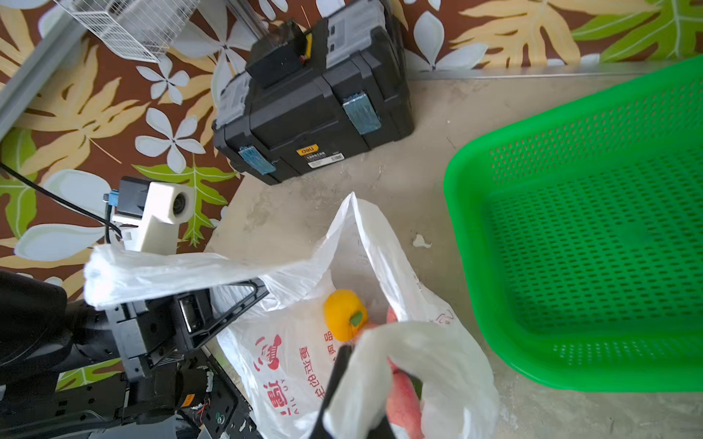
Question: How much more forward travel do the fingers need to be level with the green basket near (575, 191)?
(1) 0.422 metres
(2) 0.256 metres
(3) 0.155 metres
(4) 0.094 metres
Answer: (2) 0.256 metres

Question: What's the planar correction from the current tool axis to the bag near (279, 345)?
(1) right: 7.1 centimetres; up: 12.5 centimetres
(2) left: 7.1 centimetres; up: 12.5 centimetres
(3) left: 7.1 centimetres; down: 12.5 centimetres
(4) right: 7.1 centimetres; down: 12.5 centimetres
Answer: (3) left: 7.1 centimetres; down: 12.5 centimetres

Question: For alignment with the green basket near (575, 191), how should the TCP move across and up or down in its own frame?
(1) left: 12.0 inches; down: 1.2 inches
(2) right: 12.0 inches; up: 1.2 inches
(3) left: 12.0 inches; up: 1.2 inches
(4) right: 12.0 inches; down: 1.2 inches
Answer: (4) right: 12.0 inches; down: 1.2 inches

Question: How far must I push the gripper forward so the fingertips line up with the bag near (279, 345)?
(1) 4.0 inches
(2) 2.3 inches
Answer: (1) 4.0 inches

